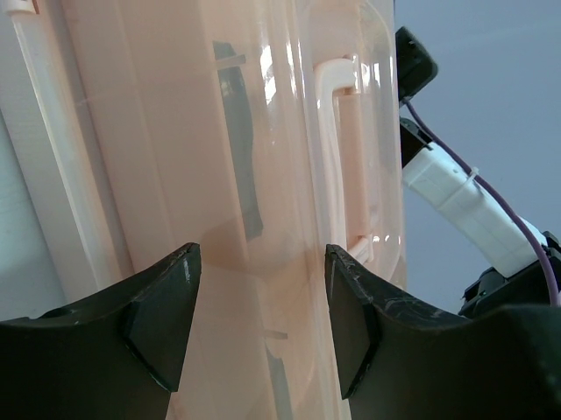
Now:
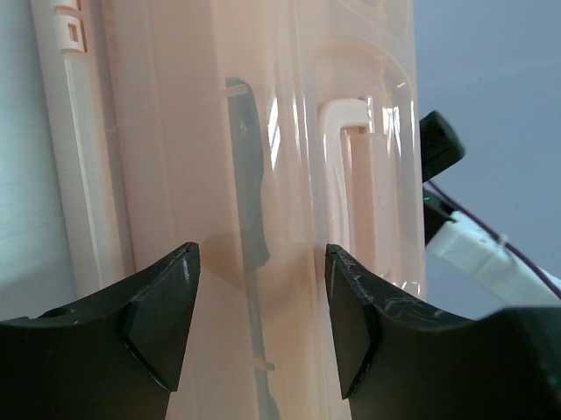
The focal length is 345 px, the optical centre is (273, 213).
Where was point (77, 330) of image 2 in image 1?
on the gripper
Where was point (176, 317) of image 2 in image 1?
on the gripper
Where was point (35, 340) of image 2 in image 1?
on the gripper
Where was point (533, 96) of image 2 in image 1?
[523, 61]
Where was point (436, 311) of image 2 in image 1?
on the gripper
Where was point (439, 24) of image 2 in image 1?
out of view
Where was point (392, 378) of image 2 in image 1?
on the gripper
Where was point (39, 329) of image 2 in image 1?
on the gripper
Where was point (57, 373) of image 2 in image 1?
on the gripper
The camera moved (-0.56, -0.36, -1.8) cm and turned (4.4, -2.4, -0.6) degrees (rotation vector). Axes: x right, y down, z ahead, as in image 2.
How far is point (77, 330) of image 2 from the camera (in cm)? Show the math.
Same point in image 1: it moves with the camera, so can't triangulate
Depth by eye ~ 5.8 cm
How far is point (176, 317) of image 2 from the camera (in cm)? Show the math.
Same point in image 1: it moves with the camera, so can't triangulate
Depth by eye ~ 11.3 cm
